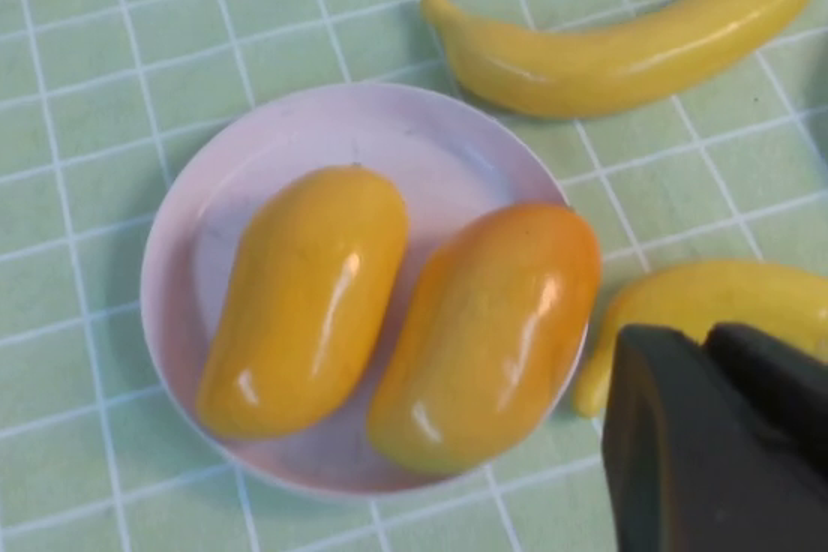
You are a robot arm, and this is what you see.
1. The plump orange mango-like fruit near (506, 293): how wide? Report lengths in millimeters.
around 64 millimeters
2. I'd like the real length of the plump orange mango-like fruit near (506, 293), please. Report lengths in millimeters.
around 109 millimeters
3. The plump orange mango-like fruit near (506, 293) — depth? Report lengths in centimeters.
around 33 centimeters
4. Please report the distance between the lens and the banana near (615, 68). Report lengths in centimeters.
around 40 centimeters
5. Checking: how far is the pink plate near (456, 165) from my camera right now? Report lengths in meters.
around 0.42 meters
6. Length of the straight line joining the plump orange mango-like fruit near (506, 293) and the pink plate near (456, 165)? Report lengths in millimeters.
around 103 millimeters
